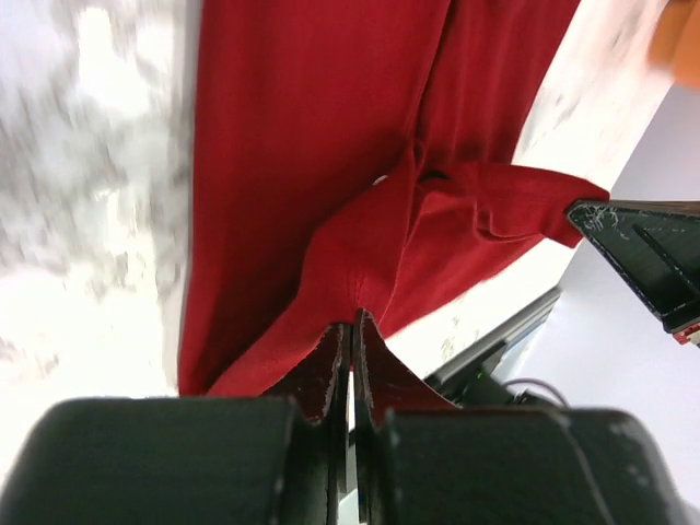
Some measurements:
Find the distance between point (398,41) and the camera. Use meters.
0.177

Roughly how far is point (586,252) from point (597,142) in the actual scene (meters)?
0.320

Looking at this photo, what's the depth of point (288,455) (meters)?
0.035

What's the difference between how far point (583,368) is and how far point (597,142) is from the camera (meters)?
0.339

